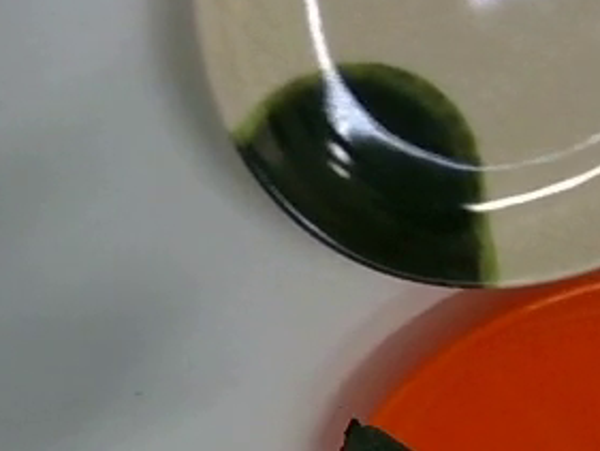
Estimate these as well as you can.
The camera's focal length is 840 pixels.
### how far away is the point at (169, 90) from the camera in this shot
19cm.

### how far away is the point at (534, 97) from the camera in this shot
21cm.

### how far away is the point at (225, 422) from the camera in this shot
24cm.

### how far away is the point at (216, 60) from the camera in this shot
18cm.

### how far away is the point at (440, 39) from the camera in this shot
20cm.

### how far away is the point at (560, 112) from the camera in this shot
21cm.

